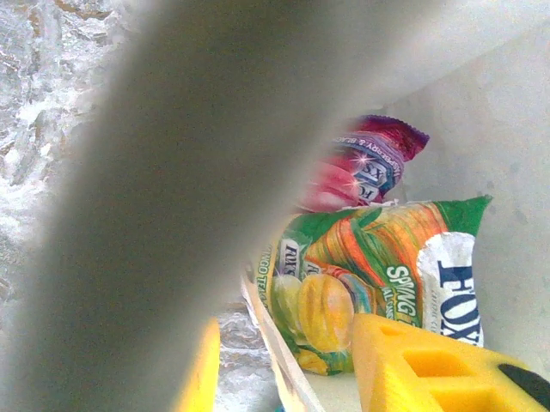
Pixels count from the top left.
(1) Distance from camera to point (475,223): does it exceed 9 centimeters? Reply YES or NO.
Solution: YES
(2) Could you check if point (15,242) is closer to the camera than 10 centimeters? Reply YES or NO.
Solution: NO
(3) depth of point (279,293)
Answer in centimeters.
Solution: 19.3 centimeters
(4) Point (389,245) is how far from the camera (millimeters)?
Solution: 164 millimeters
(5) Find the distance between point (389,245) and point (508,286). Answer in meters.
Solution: 0.087 meters
